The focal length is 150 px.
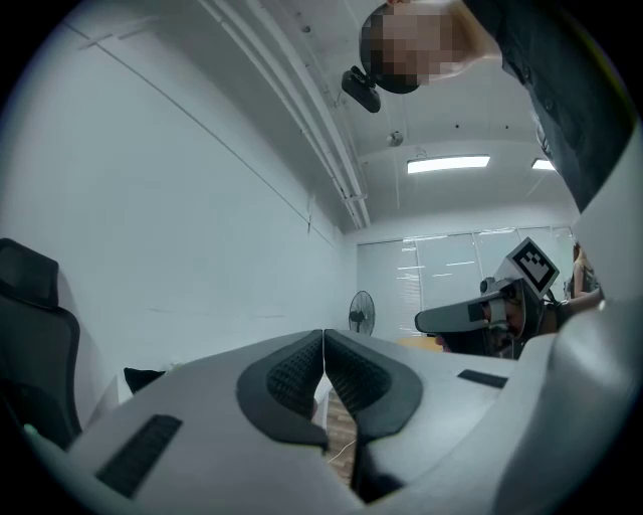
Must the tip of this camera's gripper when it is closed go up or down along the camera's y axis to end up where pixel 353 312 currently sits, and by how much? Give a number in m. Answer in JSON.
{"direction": "down", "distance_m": 0.860}

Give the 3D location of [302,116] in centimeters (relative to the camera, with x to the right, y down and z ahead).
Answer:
(-19.0, -126.2, 107.6)

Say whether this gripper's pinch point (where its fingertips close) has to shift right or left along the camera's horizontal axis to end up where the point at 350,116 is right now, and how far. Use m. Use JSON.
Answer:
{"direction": "right", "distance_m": 0.386}

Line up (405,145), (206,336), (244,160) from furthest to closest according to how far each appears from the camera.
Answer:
(405,145)
(244,160)
(206,336)

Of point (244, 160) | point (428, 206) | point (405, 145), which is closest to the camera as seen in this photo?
point (244, 160)

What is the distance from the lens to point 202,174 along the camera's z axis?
68.4 centimetres

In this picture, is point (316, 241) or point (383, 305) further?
point (383, 305)

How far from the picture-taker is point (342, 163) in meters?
1.617

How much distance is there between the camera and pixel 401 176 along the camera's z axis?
8.352 ft

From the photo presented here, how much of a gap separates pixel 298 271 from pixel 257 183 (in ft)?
3.064

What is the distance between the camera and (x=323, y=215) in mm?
2222

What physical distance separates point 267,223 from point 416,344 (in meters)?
2.336

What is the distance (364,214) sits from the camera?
249.6 centimetres

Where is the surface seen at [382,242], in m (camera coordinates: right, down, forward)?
(1.117, -0.241, 2.785)

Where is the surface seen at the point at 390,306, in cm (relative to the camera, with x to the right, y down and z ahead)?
(115.4, 88.5, 243.8)

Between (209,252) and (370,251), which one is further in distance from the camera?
(370,251)

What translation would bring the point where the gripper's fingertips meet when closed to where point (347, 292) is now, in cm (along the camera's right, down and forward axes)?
(42.2, 62.8, 263.4)

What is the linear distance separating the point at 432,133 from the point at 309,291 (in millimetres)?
2994

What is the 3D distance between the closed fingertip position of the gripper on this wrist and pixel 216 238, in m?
0.960

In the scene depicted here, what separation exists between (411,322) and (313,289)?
1.782 metres

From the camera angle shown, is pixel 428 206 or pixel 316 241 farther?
pixel 428 206

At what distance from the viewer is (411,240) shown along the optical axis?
2.586 metres

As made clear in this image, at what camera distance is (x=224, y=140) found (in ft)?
2.549

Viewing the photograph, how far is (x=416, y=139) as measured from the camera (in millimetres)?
1850

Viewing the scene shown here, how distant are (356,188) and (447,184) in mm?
2214

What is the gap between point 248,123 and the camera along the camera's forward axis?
939 mm

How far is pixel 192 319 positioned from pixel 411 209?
342.7 centimetres
